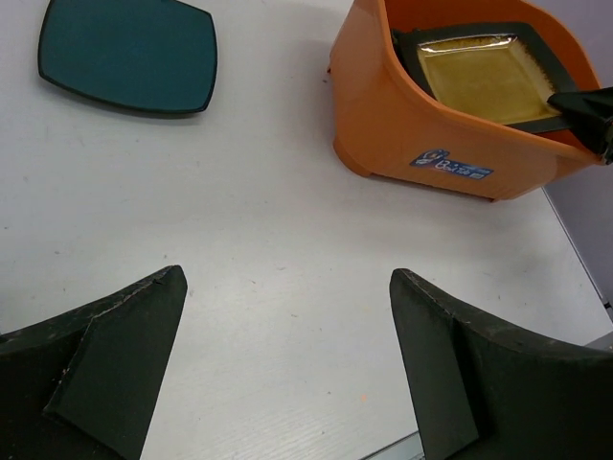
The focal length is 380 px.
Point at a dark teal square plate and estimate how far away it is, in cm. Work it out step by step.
Location: (129, 56)
Edges: (37, 57), (216, 57)
Size in pixels = 216 - 37 = 179 px
Real size ≈ 19.3 cm
Depth = focal length * real size / size in pixels = 380 * 19.3 / 179 = 41.0 cm
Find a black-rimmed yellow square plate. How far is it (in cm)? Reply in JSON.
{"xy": [479, 77], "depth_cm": 49.6}
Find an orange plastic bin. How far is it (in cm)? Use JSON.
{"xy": [383, 125], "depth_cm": 42.5}
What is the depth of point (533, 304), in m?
0.56
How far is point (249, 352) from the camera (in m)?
0.37
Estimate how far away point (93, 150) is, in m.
0.39
